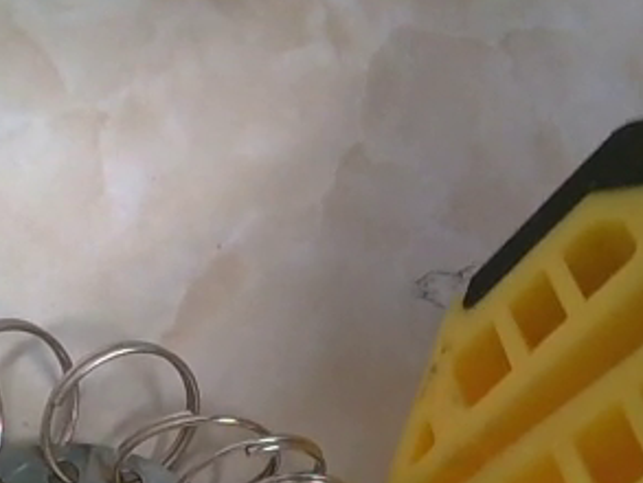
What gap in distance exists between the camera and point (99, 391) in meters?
0.125

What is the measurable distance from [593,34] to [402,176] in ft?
0.263

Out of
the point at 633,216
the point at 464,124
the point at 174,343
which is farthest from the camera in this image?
the point at 464,124

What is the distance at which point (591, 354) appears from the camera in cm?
11.1

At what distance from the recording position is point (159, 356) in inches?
5.16

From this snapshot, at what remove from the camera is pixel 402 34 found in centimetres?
18.4

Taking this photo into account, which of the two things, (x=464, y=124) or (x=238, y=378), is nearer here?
(x=238, y=378)

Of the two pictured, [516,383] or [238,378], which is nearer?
[516,383]

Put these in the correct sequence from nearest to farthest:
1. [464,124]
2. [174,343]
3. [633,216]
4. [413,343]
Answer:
[633,216] < [174,343] < [413,343] < [464,124]

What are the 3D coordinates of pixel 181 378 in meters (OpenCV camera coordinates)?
(-0.021, 0.021, 0.131)

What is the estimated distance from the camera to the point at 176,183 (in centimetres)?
14.4

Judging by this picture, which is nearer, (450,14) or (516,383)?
(516,383)

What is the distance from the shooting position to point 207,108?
0.153 metres

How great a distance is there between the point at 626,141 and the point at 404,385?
5.6cm

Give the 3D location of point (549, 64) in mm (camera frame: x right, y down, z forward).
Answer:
(53, -40, 205)

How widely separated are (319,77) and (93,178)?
0.051 m

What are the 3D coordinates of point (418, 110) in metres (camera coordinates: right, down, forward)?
(0.020, -0.026, 0.178)

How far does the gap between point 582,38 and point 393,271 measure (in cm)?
9.2

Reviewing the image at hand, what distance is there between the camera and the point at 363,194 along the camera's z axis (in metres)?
0.162

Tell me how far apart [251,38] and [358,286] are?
50 millimetres

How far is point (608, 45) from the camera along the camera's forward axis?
0.719 feet

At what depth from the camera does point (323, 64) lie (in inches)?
6.69
